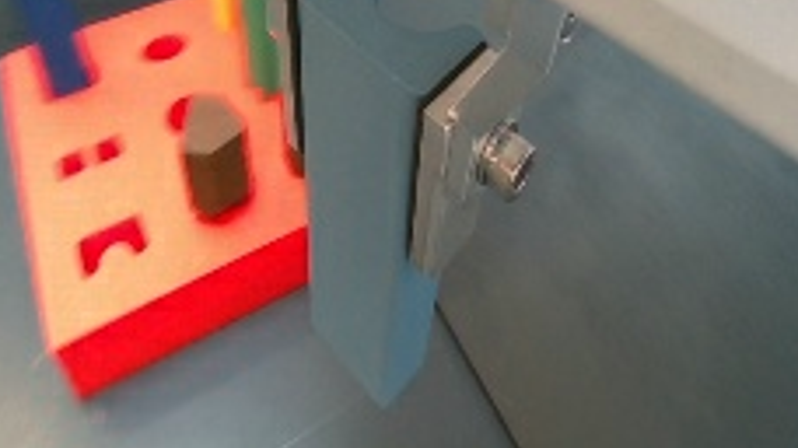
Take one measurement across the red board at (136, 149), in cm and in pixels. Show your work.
Real size ~ 23.1 cm
Endpoints: (95, 25), (198, 333)
Size in pixels = sqrt((198 - 95)**2 + (333 - 25)**2) = 325 px
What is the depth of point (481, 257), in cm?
37.4
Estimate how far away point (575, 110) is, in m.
0.340
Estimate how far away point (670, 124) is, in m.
0.305
